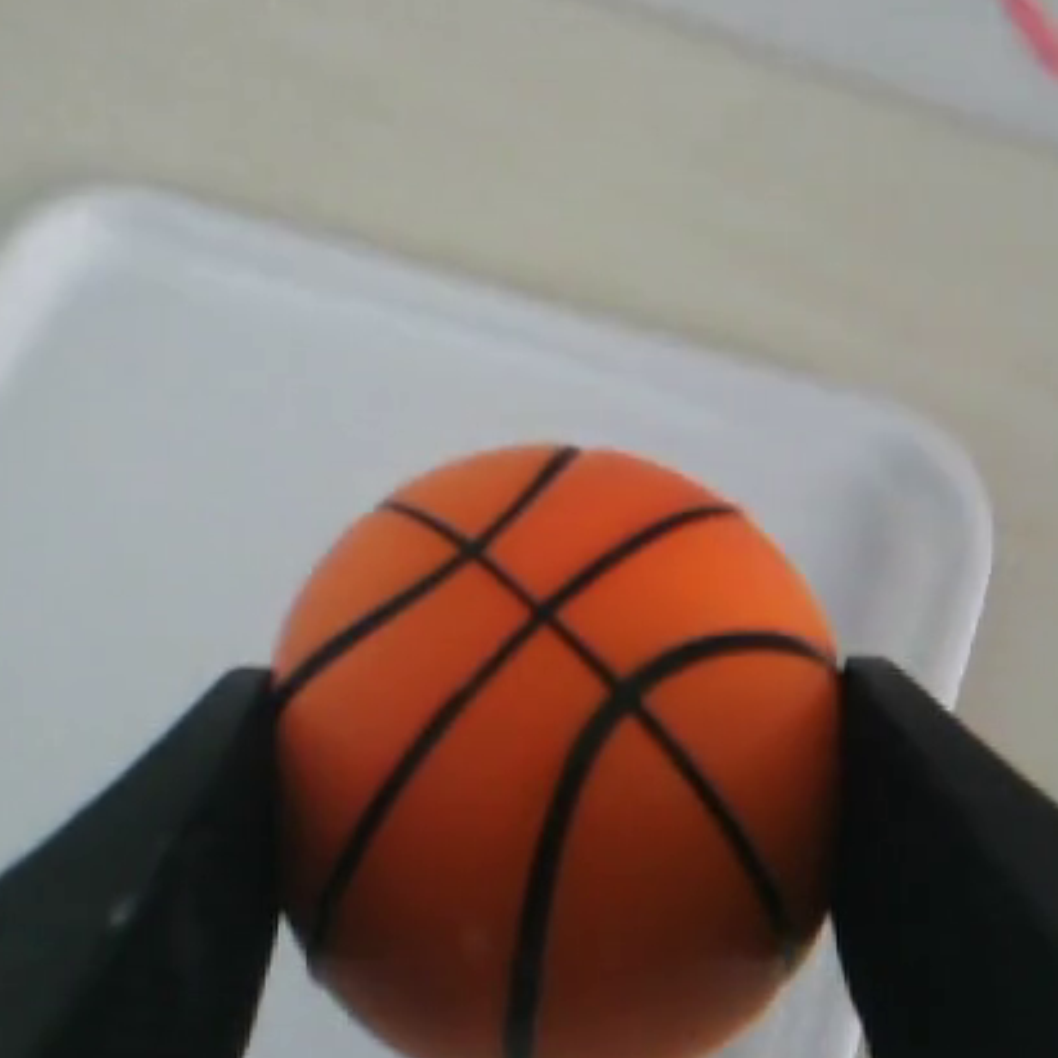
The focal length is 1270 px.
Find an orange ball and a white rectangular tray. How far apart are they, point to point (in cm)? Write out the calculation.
Orange ball: pixel (562, 683), depth ≈ 9.7 cm
White rectangular tray: pixel (173, 392), depth ≈ 30.9 cm
Offset across the image ≈ 9.7 cm
Depth offset = 30.9 − 9.7 = 21.2 cm
Distance = √(offset across the image² + depth offset²) = √(9.7² + 21.2²) = 23.3 cm
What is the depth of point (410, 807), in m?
0.09
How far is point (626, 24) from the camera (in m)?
0.33
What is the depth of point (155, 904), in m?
0.08
